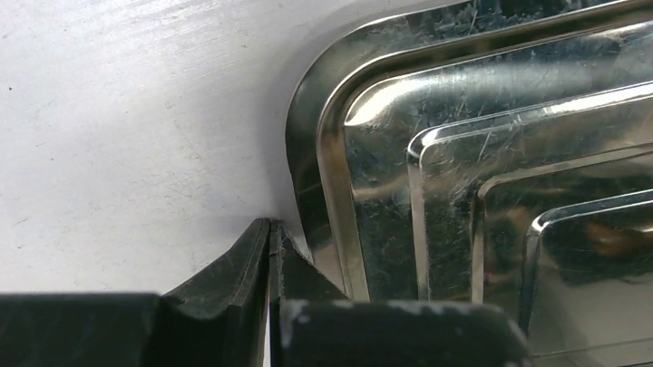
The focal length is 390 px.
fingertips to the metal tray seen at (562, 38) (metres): 0.11
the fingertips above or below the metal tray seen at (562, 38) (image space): below
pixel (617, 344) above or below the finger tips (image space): below
